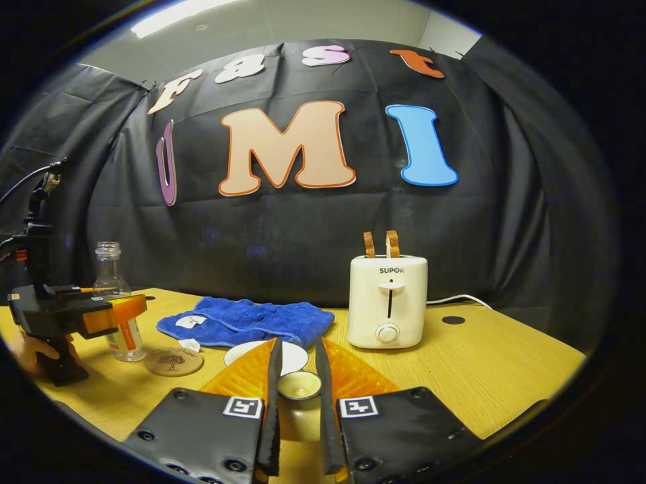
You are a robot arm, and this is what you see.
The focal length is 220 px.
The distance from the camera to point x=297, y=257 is 0.573 metres.
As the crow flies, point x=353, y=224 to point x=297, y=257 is 0.179 metres.
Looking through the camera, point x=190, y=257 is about 0.598 metres away.
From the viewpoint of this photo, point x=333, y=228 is 0.554 metres away.
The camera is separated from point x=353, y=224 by 0.549 metres.
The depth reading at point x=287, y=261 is 0.578 metres.
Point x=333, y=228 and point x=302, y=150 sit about 0.258 metres from each other.
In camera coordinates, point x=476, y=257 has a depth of 0.497 metres.
